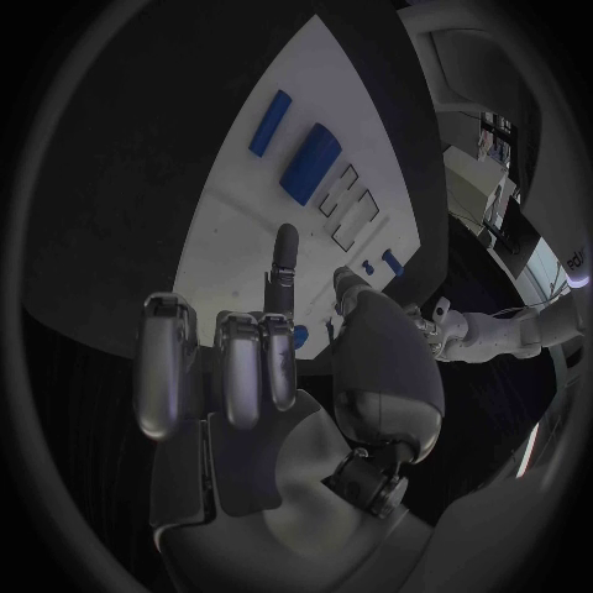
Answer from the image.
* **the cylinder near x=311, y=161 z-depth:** 129 millimetres.
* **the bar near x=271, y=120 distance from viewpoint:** 108 millimetres.
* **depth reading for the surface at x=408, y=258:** 327 millimetres.
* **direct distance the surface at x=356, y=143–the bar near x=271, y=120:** 105 millimetres.
